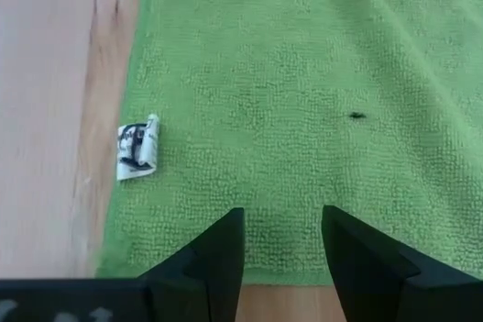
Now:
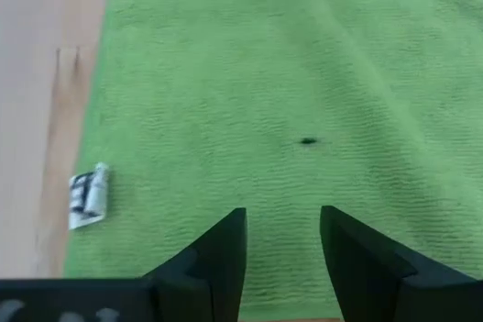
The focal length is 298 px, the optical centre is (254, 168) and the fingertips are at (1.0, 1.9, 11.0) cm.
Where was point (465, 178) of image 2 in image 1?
out of view
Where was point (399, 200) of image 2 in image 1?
[439, 179]
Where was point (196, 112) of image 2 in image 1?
[246, 75]
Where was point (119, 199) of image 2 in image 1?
[169, 154]
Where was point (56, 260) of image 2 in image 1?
[99, 212]
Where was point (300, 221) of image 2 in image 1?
[350, 191]
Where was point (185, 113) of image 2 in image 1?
[235, 75]
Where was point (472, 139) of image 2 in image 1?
out of view
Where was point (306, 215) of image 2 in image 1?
[356, 186]
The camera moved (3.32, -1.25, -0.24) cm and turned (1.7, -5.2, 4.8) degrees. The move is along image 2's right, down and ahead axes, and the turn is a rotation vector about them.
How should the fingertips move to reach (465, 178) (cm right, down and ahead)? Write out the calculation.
Same point in image 1: out of view, so can't triangulate
Depth ≈ 12.8 cm
Right of the camera = (x − centre x) × depth / focal length = (465 − 254) × 12.8 / 298 = 9.1 cm
Down from the camera = (y − centre y) × depth / focal length = (178 − 168) × 12.8 / 298 = 0.4 cm
Offset = (right, down, depth) − fingertips = (9.1, 0.4, 12.8) − (1.0, 1.9, 11.0) = (8.1, -1.5, 1.8) cm
Would the fingertips close on that exact spot? no
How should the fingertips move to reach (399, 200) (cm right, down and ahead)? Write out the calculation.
Same point in image 1: (439, 179)
Lens distortion: small
Corrected for the turn = (439, 179) rotated by (-1.7, 5.2, -4.8) degrees = (480, 171)
Shift in x = 480 − 399 = 81 px
Pixels from centre = 480 − 254 = 226 px
Depth = (focal length × move right − pixels from centre × move ahead) / shift = (298 × 3.32 − 226 × (-0.24)) / 81 = (989.36 − (-54.24)) / 81 = 1043.6 / 81 = 12.9 cm
Right of the camera = (x − centre x) × depth / focal length = (399 − 254) × 12.9 / 298 = 6.3 cm
Down from the camera = (y − centre y) × depth / focal length = (200 − 168) × 12.9 / 298 = 1.4 cm
Offset = (right, down, depth) − fingertips = (6.3, 1.4, 12.9) − (1.0, 1.9, 11.0) = (5.3, -0.5, 1.9) cm
Would the fingertips close on that exact spot? no
